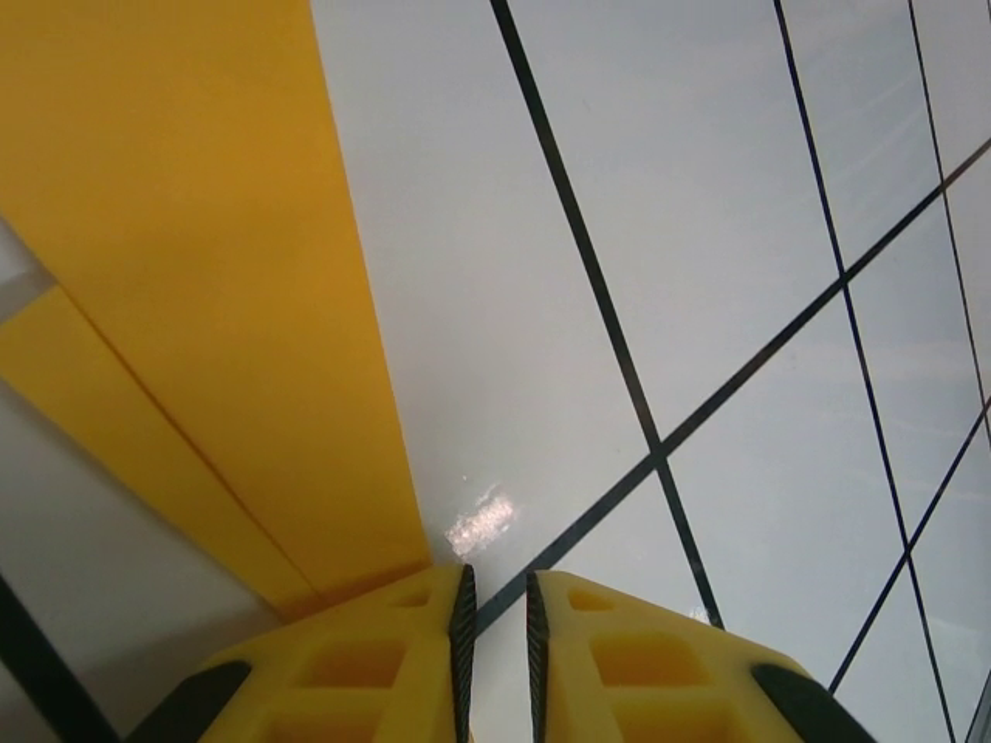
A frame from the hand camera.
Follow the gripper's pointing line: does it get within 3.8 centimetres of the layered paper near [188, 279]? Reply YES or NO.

NO

